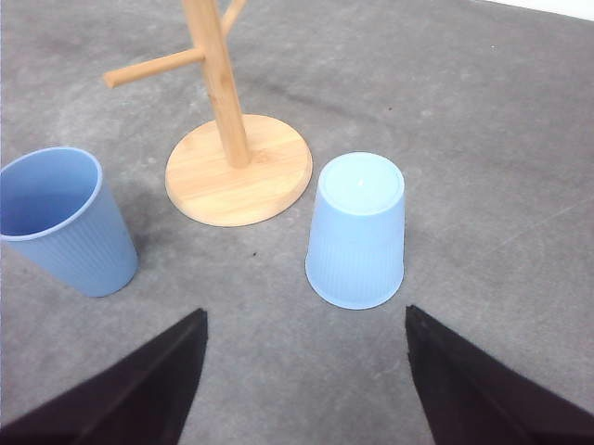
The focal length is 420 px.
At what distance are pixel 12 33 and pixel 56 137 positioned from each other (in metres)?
0.292

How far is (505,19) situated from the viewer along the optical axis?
1.925 ft

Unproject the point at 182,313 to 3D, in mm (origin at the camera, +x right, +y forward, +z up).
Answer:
(-101, 345, -76)

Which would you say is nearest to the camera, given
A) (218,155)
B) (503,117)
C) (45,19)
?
(218,155)

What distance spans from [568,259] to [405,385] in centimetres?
18.2

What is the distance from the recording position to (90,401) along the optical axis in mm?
76

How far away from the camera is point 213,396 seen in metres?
0.305

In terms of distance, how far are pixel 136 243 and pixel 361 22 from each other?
43.9cm

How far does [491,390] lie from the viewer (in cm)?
8.0

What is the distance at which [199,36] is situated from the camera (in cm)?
31.3

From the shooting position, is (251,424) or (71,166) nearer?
(251,424)

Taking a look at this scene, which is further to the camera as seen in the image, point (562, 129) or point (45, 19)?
point (45, 19)

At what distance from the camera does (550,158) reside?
0.427 meters

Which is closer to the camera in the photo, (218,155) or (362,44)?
(218,155)

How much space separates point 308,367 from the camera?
31.4 centimetres

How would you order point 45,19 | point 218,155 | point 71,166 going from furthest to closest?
point 45,19 > point 218,155 > point 71,166

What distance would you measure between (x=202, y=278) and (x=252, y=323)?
0.063 metres

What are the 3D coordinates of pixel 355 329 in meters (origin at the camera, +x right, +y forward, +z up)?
(0.040, 0.330, -0.085)

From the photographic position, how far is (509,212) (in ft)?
1.278

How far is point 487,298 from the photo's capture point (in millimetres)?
340

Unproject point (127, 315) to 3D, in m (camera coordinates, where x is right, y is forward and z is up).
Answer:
(-0.146, 0.347, -0.078)

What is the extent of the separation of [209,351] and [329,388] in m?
0.096

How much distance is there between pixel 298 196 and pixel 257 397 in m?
0.188
